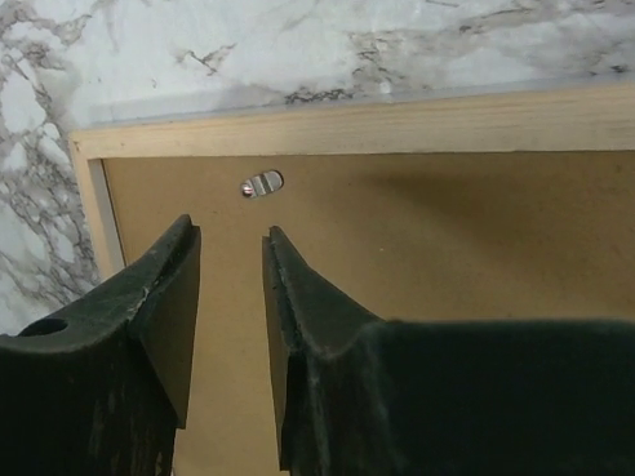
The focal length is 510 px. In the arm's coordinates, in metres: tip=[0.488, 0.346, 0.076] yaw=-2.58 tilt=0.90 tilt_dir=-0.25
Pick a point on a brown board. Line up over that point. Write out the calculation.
Brown board: at (507, 235)
Spot straight below the gripper: (315, 199)
Offset right in the image: about 0.063 m
Offset up in the image: about 0.001 m
Image right, in the arm's axes = (cos(yaw), sin(yaw)) = (cos(-2.58), sin(-2.58)) = (-0.846, -0.533)
Image up, in the arm's axes = (-sin(yaw), cos(yaw)) = (0.533, -0.846)
Move = offset right * image right + offset up * image up = 0.063 * (-0.846, -0.533) + 0.001 * (0.533, -0.846) = (-0.053, -0.034) m
New position = tip + move = (0.488, 0.346) + (-0.053, -0.034) = (0.435, 0.312) m
Length of the move = sqrt((-0.053)^2 + (-0.034)^2) = 0.063 m
Lined up before moving (within 0.02 m)? 0.063 >= 0.02, so no
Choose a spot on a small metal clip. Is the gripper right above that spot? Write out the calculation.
Small metal clip: at (263, 183)
Spot straight below the gripper: (315, 199)
Offset right in the image: about -0.022 m
Offset up in the image: about 0.002 m
Image right, in the arm's axes = (cos(yaw), sin(yaw)) = (cos(-2.58), sin(-2.58)) = (-0.846, -0.533)
Image up, in the arm's axes = (-sin(yaw), cos(yaw)) = (0.533, -0.846)
Move = offset right * image right + offset up * image up = -0.022 * (-0.846, -0.533) + 0.002 * (0.533, -0.846) = (0.020, 0.010) m
New position = tip + move = (0.488, 0.346) + (0.020, 0.010) = (0.508, 0.356) m
Length of the move = sqrt(0.020^2 + 0.010^2) = 0.022 m
Lined up (within 0.02 m)? 0.022 >= 0.02, so no
